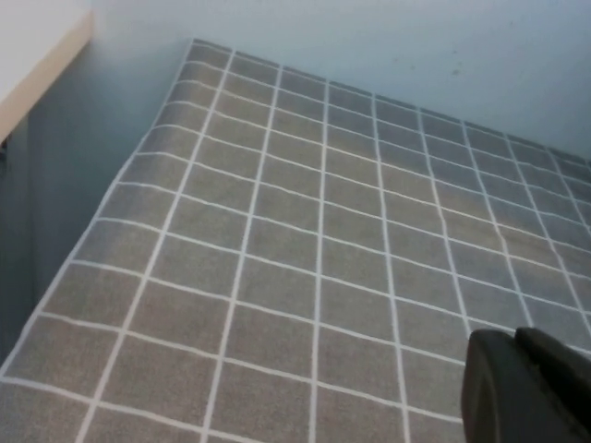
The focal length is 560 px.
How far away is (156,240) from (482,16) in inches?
15.33

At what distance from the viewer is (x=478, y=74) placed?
1.858ft

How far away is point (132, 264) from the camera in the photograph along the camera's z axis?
30.6cm

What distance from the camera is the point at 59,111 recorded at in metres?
0.62

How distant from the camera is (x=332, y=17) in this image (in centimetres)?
54.0

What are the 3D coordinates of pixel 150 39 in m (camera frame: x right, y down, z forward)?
(-0.141, -0.190, 0.562)

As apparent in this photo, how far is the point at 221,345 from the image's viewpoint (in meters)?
0.28

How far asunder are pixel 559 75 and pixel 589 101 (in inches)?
1.84

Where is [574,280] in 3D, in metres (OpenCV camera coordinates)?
(0.213, 0.039, 0.425)

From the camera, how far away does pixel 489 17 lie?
531 millimetres

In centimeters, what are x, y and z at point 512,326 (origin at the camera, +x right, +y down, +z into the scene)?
(14.3, 6.3, 36.3)

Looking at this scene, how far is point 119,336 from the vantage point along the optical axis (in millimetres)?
268

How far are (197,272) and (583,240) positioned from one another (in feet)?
1.11

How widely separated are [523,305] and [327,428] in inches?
7.38

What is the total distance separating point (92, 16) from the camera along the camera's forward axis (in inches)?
21.72

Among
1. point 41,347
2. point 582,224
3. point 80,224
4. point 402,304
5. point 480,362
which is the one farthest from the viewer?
point 80,224

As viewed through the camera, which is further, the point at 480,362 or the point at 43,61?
the point at 43,61

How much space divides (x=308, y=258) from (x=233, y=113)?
17.6cm

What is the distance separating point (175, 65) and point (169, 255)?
0.32 meters

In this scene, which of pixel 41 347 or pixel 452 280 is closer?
pixel 41 347

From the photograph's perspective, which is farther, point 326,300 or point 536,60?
point 536,60

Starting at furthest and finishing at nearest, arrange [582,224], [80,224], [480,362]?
[80,224] → [582,224] → [480,362]

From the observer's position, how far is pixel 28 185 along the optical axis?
592 millimetres
